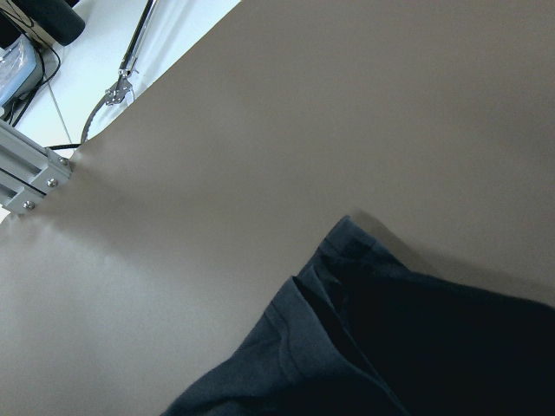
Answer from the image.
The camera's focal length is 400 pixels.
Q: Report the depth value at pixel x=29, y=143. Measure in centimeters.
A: 38.0 centimetres
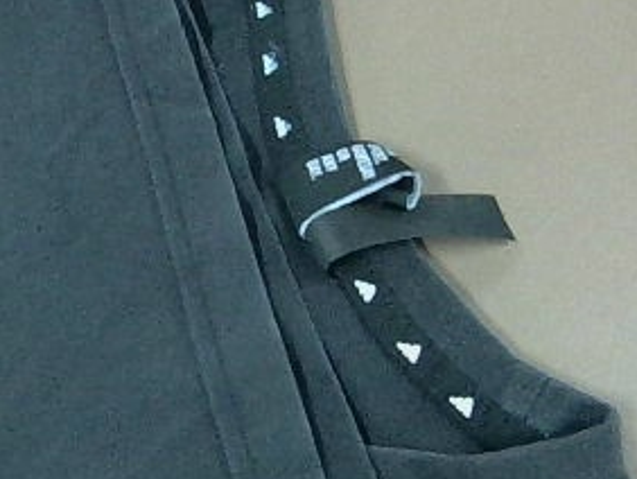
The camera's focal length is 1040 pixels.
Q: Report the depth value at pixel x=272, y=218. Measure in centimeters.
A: 29.1 centimetres
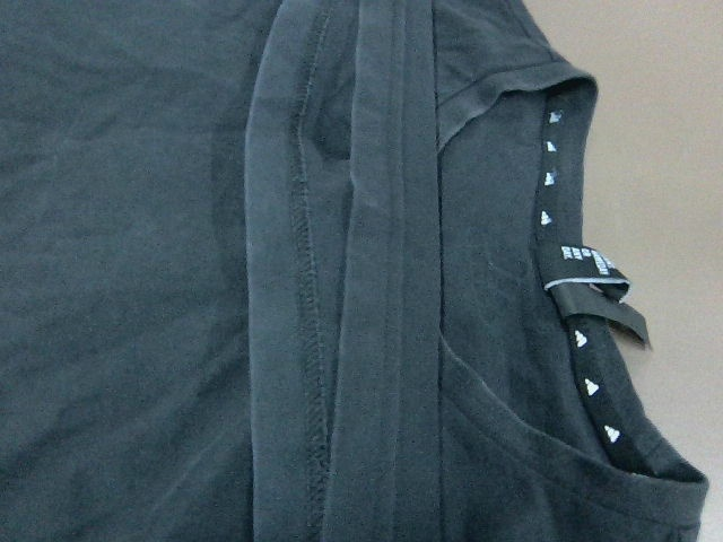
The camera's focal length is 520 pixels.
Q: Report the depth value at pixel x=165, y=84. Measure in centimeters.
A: 20.5 centimetres
